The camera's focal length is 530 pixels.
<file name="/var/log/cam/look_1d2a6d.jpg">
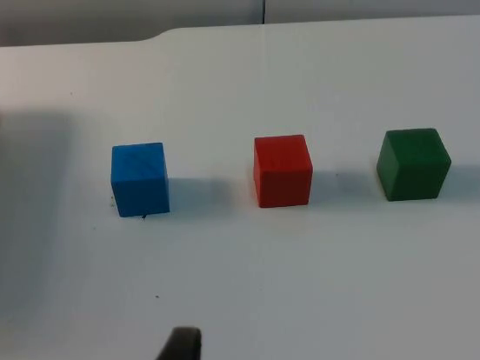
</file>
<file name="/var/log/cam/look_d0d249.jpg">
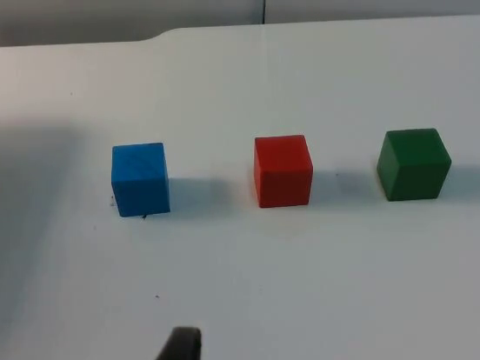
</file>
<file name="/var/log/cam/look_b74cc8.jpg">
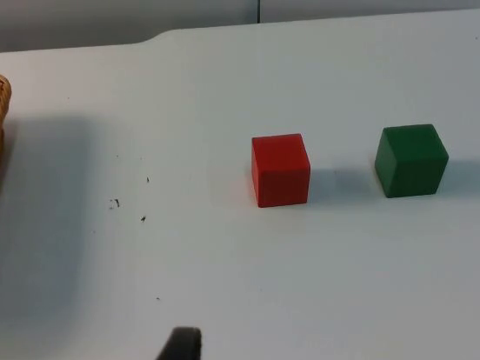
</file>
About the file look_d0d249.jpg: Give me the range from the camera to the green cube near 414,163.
47.3 centimeters.

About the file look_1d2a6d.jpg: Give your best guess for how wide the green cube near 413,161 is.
7.4 centimeters.

